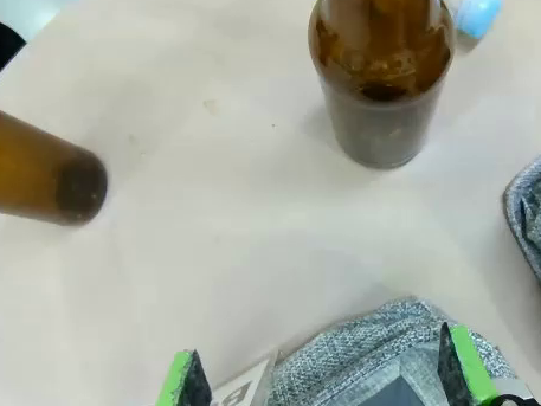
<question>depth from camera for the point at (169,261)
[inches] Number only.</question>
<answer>10.3</answer>
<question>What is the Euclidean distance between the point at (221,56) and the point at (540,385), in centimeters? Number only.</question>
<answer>29.0</answer>
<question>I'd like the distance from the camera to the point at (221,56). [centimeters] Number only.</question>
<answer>28.0</answer>
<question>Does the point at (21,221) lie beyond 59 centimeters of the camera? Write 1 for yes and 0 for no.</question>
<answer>0</answer>
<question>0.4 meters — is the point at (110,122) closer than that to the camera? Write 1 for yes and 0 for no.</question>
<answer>1</answer>
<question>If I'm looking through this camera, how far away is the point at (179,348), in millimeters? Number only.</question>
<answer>251</answer>
